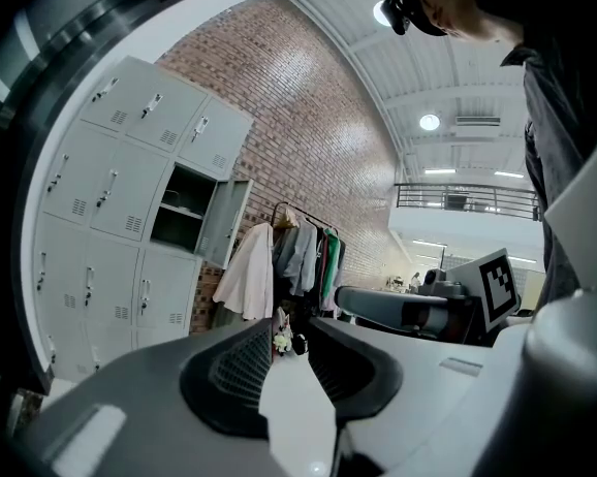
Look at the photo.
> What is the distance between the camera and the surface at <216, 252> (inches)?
25.6 in
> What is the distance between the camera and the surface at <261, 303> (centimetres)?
104.4 cm
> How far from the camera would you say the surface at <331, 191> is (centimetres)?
220.8 cm
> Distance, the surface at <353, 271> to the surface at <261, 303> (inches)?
97.9 in
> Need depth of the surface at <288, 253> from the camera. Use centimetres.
139.5 cm
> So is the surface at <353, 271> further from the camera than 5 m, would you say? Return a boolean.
False
